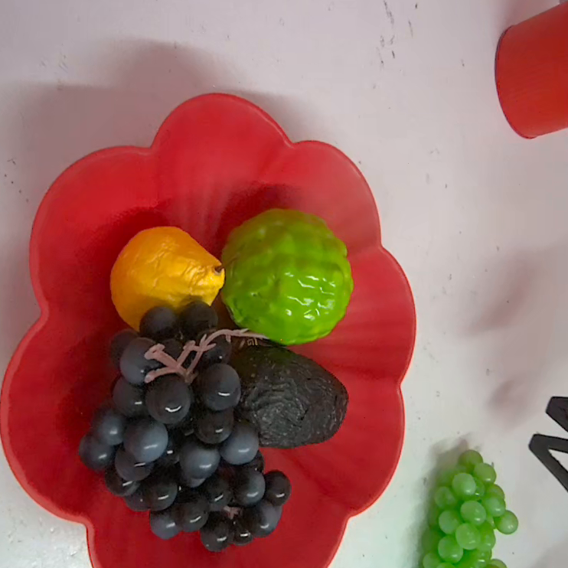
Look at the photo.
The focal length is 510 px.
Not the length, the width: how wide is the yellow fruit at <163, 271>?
5.2 centimeters
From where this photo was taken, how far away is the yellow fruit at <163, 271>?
24.3 centimeters
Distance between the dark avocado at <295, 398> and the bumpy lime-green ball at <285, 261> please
7.0 centimeters
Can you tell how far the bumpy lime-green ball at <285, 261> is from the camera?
27.0 centimeters
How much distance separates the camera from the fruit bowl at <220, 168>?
28.9 centimeters
